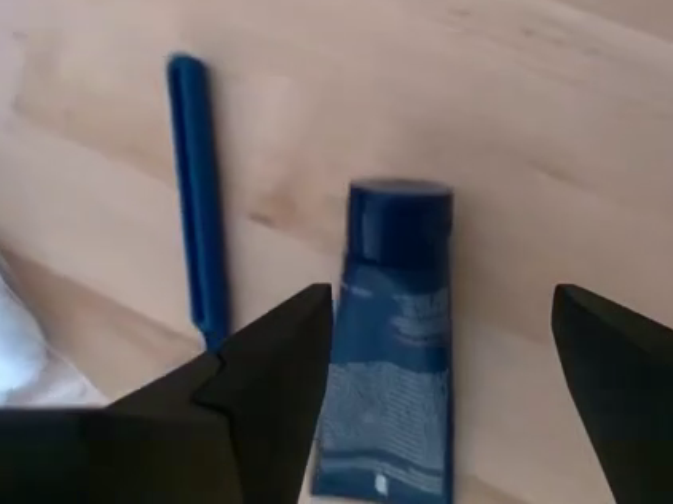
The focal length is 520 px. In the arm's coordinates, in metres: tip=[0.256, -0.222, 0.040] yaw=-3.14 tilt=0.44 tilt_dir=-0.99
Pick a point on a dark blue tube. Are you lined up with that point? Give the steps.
Dark blue tube: at (396, 327)
Spot straight below the gripper: (472, 288)
Offset right in the image ≈ -0.018 m
Offset up in the image ≈ -0.008 m
Image right, in the arm's axes = (cos(yaw), sin(yaw)) = (cos(-3.14), sin(-3.14)) = (-1.000, -0.002)
Image up, in the arm's axes = (-sin(yaw), cos(yaw)) = (0.002, -1.000)
Move = offset right × image right + offset up × image up = -0.018 × (-1.000, -0.002) + (-0.008) × (0.002, -1.000) = (0.018, 0.008) m
Target = tip + move = (0.256, -0.222) + (0.018, 0.008) = (0.274, -0.214) m
Length of the move = √(0.018² + 0.008²) = 0.01970 m
Lined up (within 0.02 m)? 0.01970 < 0.02, so yes
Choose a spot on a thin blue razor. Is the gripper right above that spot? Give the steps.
Thin blue razor: at (196, 184)
Spot straight below the gripper: (472, 288)
Offset right in the image ≈ -0.084 m
Offset up in the image ≈ 0.032 m
Image right, in the arm's axes = (cos(yaw), sin(yaw)) = (cos(-3.14), sin(-3.14)) = (-1.000, -0.002)
Image up, in the arm's axes = (-sin(yaw), cos(yaw)) = (0.002, -1.000)
Move = offset right × image right + offset up × image up = -0.084 × (-1.000, -0.002) + 0.032 × (0.002, -1.000) = (0.084, -0.032) m
Target = tip + move = (0.256, -0.222) + (0.084, -0.032) = (0.340, -0.254) m
Length of the move = √(0.084² + (-0.032)²) = 0.090 m
Lined up (within 0.02 m)? 0.090 ≥ 0.02, so no
